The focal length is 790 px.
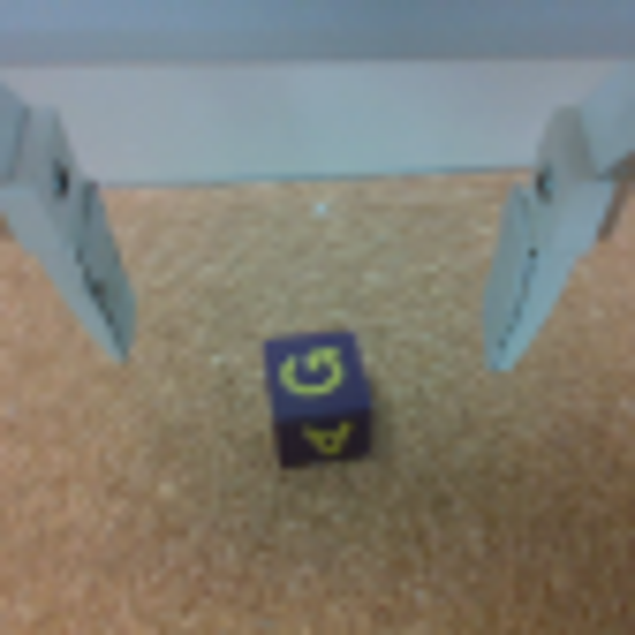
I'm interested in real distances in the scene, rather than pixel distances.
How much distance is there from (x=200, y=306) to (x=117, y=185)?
0.281 ft

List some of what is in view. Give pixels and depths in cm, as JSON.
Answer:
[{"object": "small dark purple cube", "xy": [321, 396], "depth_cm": 27.0}, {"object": "cork tabletop", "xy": [230, 532], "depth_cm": 27.7}]

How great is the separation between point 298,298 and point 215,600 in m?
0.130

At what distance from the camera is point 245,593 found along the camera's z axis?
10.42 inches

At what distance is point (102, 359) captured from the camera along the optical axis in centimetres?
32.2

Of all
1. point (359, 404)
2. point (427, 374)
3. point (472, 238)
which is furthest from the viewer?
point (472, 238)

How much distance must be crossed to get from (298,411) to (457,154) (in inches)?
6.91

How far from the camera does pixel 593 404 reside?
0.307 meters

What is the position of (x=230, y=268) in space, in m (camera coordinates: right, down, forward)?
(-0.042, -0.022, 0.351)

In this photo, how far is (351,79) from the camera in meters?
0.345

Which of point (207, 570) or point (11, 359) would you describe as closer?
point (207, 570)

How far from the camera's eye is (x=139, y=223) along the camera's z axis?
0.368 meters

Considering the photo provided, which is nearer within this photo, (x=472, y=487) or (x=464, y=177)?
(x=472, y=487)

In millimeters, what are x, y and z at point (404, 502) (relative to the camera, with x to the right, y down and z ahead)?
(28, 66, 284)

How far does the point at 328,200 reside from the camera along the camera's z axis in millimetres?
376

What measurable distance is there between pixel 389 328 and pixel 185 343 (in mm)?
84

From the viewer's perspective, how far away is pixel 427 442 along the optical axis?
0.980 feet

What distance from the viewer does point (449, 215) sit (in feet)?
1.213
